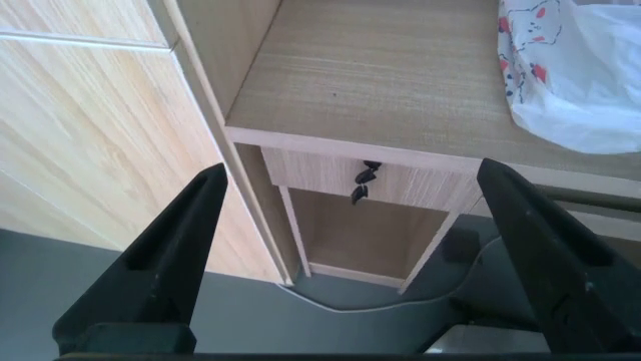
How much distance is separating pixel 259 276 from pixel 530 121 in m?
0.704

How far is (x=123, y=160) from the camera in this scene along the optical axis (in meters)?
0.443

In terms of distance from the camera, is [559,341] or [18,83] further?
[18,83]

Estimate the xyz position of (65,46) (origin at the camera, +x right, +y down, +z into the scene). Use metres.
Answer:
(-0.223, -0.122, 0.285)

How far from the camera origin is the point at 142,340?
0.065m

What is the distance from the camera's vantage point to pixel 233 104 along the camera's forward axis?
1.250 feet

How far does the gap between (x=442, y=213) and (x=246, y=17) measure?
1.380ft

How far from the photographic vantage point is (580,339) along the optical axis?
78 millimetres

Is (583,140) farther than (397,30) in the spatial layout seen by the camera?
No

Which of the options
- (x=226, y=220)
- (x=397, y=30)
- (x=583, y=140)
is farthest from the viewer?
(x=226, y=220)

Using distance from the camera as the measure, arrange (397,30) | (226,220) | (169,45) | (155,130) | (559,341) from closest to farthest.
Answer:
(559,341)
(169,45)
(155,130)
(397,30)
(226,220)

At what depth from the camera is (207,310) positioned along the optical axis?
92.5 cm

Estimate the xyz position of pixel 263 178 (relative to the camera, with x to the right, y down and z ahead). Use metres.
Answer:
(-0.089, -0.012, 0.515)

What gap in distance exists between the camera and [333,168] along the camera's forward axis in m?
0.419

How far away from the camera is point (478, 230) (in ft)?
3.344

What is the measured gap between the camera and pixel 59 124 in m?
0.392

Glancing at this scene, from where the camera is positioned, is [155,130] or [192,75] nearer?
[192,75]

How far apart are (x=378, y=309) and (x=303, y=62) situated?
2.373 ft

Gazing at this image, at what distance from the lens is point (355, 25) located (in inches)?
17.90

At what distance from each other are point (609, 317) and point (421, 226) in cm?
68.4

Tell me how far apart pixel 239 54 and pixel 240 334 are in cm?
76.1

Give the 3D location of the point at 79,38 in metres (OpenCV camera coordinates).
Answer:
(-0.204, -0.125, 0.276)

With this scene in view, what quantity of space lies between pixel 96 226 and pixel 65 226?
0.144m
